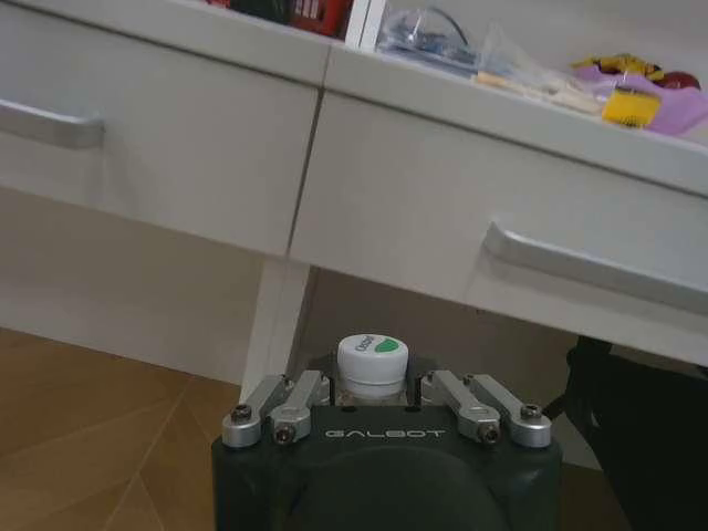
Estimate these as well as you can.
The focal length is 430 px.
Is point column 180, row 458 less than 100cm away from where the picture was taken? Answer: Yes
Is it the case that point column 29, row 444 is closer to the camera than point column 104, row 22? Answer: No
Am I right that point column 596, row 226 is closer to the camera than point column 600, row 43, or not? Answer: Yes
